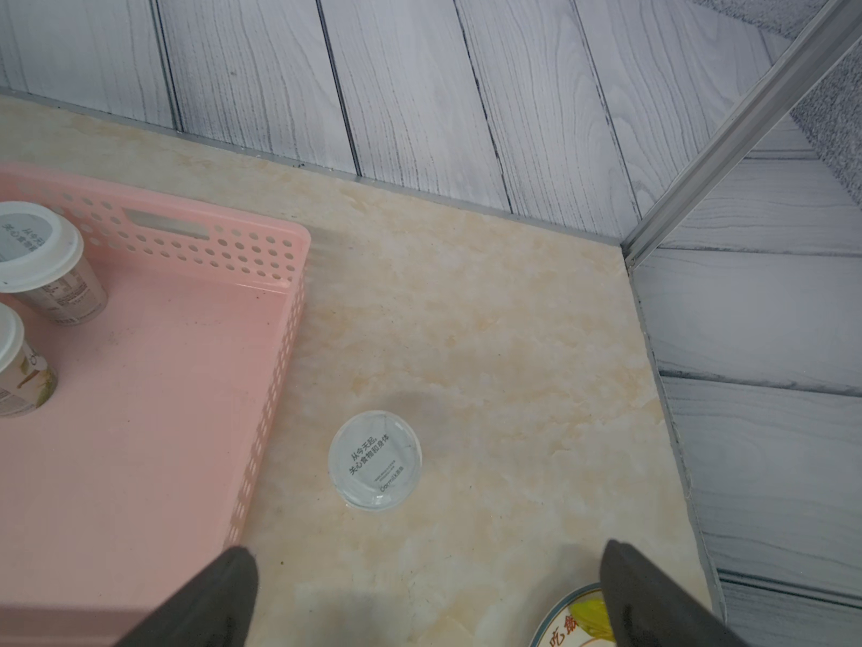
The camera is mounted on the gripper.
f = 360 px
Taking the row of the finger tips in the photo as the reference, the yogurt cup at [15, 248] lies above it.
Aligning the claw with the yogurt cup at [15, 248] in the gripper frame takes 31.0 centimetres to the left and 2.7 centimetres up.
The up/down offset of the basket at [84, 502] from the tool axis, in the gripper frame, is 12.6 centimetres down.
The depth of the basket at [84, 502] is 26.3 centimetres.
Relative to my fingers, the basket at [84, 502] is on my left.
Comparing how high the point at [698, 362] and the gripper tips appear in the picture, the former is higher.
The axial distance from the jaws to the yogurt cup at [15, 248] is 20.3 centimetres.
